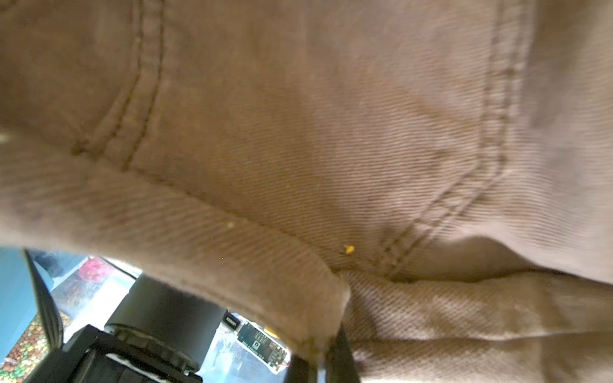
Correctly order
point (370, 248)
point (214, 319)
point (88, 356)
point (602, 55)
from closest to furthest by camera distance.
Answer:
point (602, 55) < point (370, 248) < point (88, 356) < point (214, 319)

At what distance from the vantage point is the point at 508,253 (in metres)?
0.108

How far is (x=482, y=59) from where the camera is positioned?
75 mm

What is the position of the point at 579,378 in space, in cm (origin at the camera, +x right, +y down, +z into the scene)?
(10.6, 6.7, 11.2)

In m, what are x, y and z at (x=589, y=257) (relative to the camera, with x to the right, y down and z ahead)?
(0.094, 0.020, 0.094)

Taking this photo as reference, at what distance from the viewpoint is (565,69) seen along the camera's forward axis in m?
0.071

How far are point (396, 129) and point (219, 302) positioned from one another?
2.86 inches

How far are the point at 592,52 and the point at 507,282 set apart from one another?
7.9 centimetres

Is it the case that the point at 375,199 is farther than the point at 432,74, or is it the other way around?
the point at 375,199

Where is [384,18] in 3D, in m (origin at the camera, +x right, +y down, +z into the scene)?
(0.021, -0.043, 0.073)

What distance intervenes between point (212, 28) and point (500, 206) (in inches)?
3.91

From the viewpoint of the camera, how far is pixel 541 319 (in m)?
0.111

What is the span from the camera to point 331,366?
2.95 inches

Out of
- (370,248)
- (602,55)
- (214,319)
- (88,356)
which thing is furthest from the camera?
(214,319)

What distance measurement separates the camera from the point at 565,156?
0.080 meters

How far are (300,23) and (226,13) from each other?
0.76 inches

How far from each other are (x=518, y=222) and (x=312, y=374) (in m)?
0.078

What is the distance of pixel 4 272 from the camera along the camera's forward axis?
0.962ft

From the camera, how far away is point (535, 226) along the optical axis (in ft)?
0.301

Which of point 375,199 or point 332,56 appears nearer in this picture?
point 332,56

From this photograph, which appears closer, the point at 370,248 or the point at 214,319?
the point at 370,248

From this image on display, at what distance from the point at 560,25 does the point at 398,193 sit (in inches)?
2.34

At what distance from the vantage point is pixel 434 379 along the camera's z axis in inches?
4.38
